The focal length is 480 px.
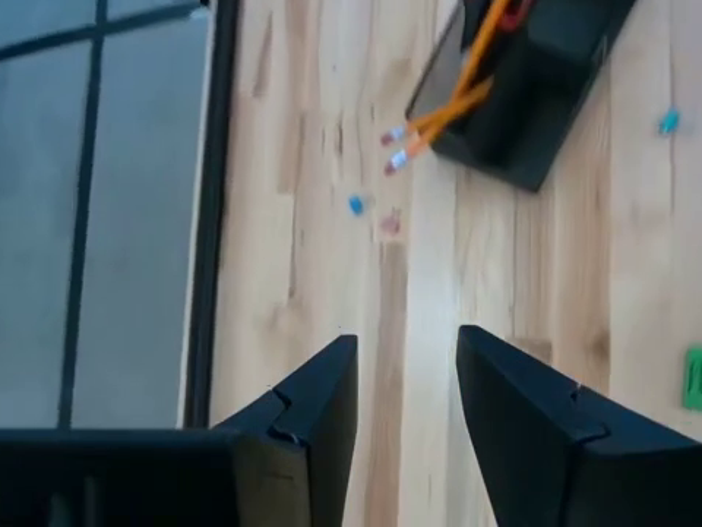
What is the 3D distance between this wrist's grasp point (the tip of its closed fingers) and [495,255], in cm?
33.6

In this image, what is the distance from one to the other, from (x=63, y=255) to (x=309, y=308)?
5.954 feet

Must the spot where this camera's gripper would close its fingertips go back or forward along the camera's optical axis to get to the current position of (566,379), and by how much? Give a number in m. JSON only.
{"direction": "back", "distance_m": 0.034}

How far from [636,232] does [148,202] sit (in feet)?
5.603

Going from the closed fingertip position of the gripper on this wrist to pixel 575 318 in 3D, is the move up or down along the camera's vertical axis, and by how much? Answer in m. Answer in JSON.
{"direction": "down", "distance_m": 0.026}

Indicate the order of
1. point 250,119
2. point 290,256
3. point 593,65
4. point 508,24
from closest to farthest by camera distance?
point 508,24 < point 593,65 < point 290,256 < point 250,119

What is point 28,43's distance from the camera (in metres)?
2.162

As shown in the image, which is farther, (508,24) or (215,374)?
(215,374)

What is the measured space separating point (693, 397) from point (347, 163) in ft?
1.200

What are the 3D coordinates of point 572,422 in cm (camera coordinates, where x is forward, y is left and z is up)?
(6.1, -2.9, -2.1)

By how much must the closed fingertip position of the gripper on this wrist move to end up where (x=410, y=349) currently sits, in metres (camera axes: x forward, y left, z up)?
(0.338, -0.042, -0.061)

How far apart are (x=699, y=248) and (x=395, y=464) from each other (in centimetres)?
31.8

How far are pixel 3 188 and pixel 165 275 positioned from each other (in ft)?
3.476

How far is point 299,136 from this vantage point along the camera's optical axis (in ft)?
1.716

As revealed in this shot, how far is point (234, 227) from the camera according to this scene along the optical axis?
545mm

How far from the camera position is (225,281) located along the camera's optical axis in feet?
1.782

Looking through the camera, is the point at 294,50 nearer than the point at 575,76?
No

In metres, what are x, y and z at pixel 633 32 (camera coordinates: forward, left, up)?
(0.392, -0.241, 0.196)

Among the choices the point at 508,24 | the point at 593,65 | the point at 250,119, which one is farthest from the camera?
the point at 250,119

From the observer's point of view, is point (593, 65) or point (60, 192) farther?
point (60, 192)

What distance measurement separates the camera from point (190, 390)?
528mm

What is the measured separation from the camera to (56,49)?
2077 mm

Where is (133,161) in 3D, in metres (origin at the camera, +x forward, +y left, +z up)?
(1.818, 0.821, 0.384)

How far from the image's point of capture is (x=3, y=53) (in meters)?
2.231

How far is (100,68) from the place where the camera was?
6.399ft

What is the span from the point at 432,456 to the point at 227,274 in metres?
0.293

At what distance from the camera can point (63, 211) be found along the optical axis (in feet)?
6.415
